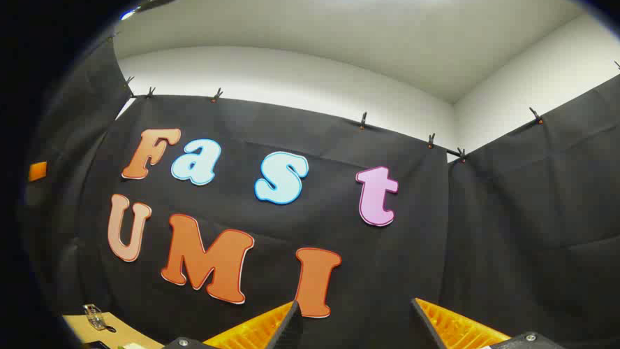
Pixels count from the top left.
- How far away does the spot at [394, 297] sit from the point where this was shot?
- Along the camera's viewing axis, the spot at [394, 297] is 71 cm out.
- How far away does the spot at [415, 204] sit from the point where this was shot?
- Along the camera's viewing axis, the spot at [415, 204] is 91 cm out.
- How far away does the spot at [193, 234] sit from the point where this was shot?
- Along the camera's viewing axis, the spot at [193, 234] is 73 cm out.
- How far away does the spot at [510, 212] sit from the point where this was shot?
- Along the camera's viewing axis, the spot at [510, 212] is 58 cm out.
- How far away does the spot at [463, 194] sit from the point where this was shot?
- Along the camera's viewing axis, the spot at [463, 194] is 91 cm out.
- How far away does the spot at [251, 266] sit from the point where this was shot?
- Along the camera's viewing axis, the spot at [251, 266] is 72 cm out.
